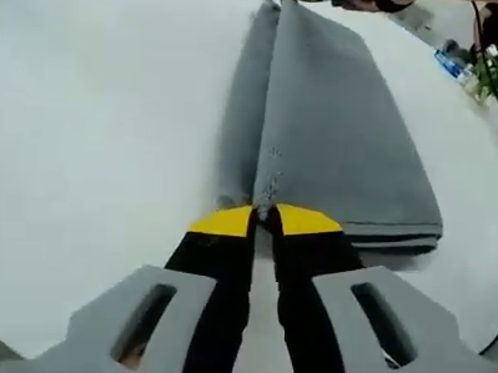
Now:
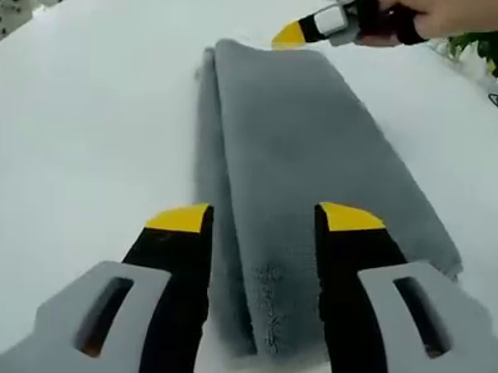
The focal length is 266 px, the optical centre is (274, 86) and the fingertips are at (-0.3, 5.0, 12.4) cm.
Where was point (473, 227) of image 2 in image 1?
[457, 218]
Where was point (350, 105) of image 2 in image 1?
[375, 74]
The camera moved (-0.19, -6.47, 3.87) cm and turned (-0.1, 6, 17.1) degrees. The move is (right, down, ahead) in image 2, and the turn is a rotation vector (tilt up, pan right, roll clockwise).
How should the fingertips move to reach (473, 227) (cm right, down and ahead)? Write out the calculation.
Same point in image 1: (457, 218)
Lens distortion: too large to triangulate
Depth by eye ≈ 18.7 cm
Right of the camera ≈ 20.7 cm
Down from the camera ≈ 14.7 cm
From the fingertips = (right, down, depth) − fingertips = (20.7, 14.7, 18.7) − (-0.3, 5.0, 12.4) = (21.0, 9.7, 6.3) cm
Between the fingers? no
